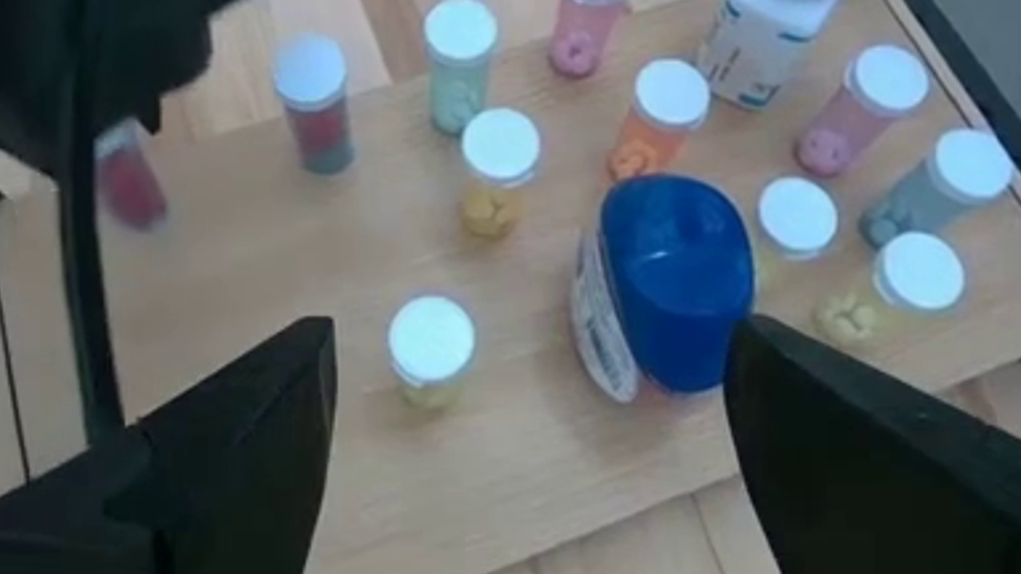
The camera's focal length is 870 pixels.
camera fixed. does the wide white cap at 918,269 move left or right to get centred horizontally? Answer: left
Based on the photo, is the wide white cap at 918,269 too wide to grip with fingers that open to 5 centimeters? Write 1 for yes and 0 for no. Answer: 0
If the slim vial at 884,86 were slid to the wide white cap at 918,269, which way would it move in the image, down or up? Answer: down
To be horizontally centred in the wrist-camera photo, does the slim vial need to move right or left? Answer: left
